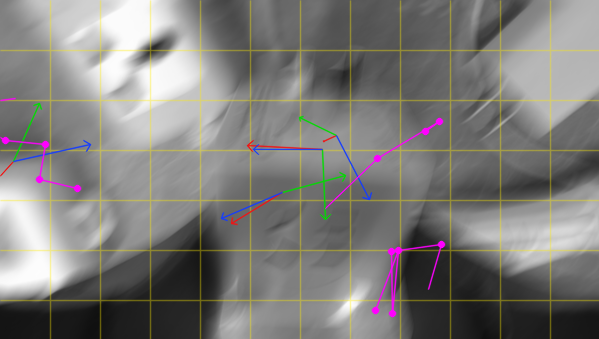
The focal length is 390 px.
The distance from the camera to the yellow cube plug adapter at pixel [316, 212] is 10.7 centimetres.
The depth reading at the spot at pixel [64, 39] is 13.8 centimetres.
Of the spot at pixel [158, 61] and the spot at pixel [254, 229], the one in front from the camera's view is the spot at pixel [254, 229].
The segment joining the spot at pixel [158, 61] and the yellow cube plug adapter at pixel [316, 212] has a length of 8.2 centimetres.
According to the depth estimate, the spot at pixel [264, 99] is 13.3 centimetres from the camera.
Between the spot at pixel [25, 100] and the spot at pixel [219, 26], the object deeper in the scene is the spot at pixel [25, 100].
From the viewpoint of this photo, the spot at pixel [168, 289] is 8.8 centimetres away.
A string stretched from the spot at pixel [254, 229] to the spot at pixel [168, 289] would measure 3.0 centimetres.
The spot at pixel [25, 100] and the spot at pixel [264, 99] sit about 12.6 centimetres from each other.
